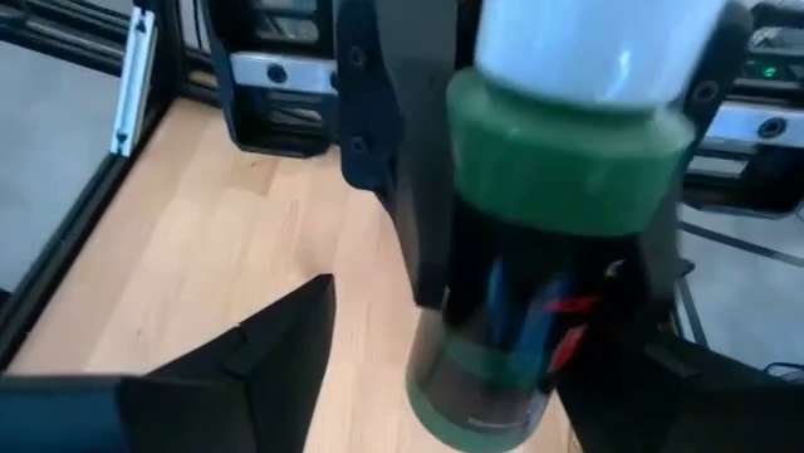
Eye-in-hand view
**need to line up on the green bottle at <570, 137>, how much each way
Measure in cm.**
right by 1.2 centimetres, up by 4.7 centimetres

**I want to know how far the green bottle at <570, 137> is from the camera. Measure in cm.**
approx. 5.4 centimetres

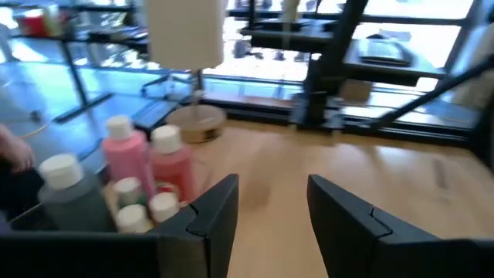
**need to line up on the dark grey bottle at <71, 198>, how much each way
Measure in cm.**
left by 17.3 centimetres, down by 7.1 centimetres

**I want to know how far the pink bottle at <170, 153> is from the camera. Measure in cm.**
approx. 28.1 centimetres

